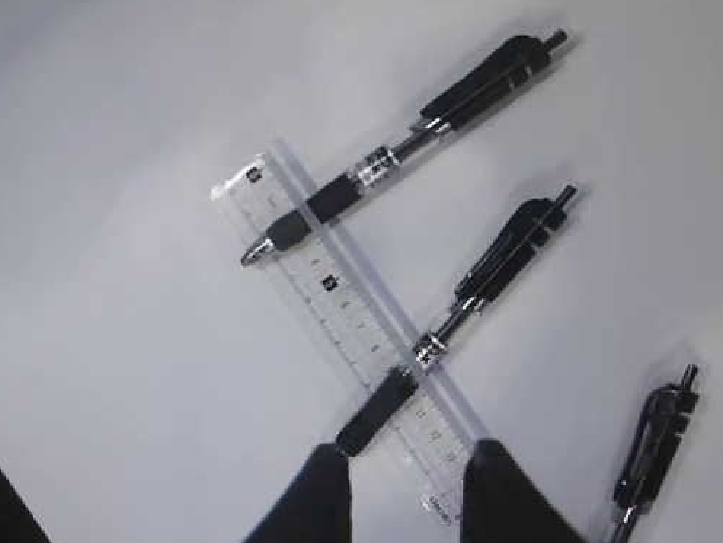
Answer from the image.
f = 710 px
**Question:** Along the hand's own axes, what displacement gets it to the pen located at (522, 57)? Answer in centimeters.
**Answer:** 4.7 right, 5.0 up and 17.0 forward

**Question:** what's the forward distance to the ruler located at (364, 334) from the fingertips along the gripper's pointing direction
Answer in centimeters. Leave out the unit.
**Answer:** 15.3

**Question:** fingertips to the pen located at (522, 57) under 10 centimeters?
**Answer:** no

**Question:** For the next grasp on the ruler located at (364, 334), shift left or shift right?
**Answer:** left

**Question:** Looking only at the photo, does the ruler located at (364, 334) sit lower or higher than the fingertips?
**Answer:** higher

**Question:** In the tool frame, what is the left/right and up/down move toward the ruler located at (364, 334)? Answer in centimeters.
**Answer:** 1.1 left and 5.1 down

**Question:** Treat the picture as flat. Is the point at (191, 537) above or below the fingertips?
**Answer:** below

